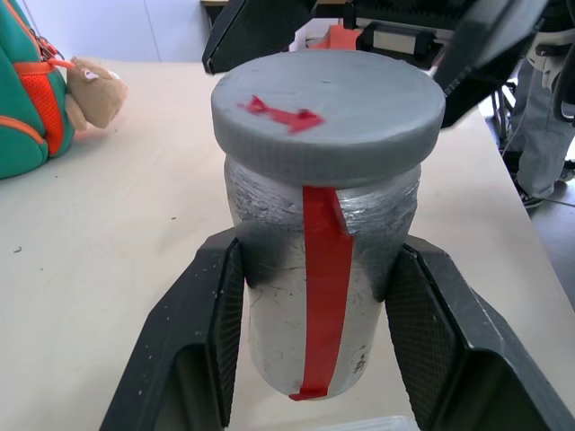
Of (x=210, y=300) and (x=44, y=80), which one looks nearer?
(x=210, y=300)

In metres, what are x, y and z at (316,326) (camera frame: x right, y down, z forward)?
(0.007, 0.027, 0.085)

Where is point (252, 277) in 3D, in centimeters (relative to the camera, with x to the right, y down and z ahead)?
(-0.8, 1.5, 8.7)

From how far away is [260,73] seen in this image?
8.0cm

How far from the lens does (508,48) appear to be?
8.2cm

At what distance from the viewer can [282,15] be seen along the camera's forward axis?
0.12 meters

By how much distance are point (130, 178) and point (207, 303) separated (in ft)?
1.10

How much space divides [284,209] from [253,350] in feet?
0.20

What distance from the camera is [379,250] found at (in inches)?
2.89

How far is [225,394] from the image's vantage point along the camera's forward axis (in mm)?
69

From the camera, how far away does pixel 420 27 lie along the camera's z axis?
0.405 ft

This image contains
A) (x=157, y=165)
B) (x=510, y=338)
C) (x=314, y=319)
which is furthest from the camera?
(x=157, y=165)

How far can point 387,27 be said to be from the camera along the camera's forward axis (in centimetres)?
12.9

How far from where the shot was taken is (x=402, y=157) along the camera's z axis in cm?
6.2

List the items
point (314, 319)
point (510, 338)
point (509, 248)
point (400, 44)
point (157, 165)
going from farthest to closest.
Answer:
point (157, 165) → point (509, 248) → point (400, 44) → point (314, 319) → point (510, 338)

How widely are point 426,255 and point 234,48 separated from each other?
87 millimetres

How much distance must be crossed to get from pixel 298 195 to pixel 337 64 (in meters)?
0.04

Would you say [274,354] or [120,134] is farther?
[120,134]

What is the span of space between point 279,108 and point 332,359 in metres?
0.07

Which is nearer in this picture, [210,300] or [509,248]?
[210,300]

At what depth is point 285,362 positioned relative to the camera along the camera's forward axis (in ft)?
0.32

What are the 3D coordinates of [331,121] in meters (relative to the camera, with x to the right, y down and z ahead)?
(0.008, -0.017, 0.063)

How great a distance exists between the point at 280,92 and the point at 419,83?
29 millimetres
